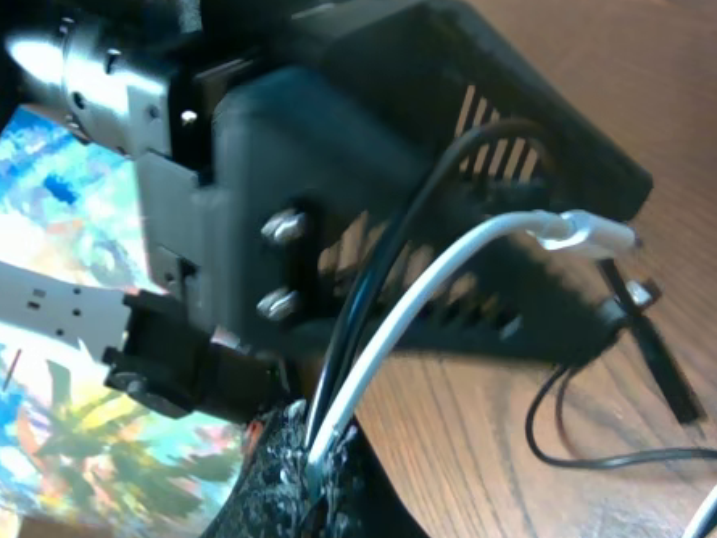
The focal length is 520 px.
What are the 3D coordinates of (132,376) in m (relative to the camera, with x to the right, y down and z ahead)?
(-0.172, 0.082, 0.381)

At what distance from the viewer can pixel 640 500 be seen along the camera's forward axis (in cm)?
23.3

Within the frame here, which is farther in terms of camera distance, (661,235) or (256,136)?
(661,235)

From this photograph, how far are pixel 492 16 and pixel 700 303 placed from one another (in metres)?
0.353

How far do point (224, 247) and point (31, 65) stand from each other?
101 millimetres

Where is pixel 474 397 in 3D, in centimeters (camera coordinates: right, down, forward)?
(6.9, 7.7, 32.5)

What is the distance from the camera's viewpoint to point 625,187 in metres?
0.143

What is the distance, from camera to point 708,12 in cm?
31.5

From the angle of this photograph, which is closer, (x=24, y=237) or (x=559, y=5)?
(x=559, y=5)

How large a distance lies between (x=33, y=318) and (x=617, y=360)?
37.0 cm

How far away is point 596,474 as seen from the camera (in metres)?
0.251

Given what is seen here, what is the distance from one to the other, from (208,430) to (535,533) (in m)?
1.274

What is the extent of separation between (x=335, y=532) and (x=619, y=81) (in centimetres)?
36.0

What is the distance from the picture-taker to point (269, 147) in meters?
0.093

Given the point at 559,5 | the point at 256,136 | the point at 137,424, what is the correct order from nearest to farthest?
the point at 256,136 → the point at 559,5 → the point at 137,424

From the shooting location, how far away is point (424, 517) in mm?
314

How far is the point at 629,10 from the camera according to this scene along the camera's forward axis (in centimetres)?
36.4

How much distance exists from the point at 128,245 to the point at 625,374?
0.966m

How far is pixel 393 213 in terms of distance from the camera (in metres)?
0.097

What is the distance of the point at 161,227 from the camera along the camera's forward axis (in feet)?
0.385

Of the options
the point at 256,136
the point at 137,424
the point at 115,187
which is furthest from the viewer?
the point at 137,424

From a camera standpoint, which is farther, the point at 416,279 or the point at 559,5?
the point at 559,5

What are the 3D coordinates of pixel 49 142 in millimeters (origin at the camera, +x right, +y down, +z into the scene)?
(-562, -231, 890)
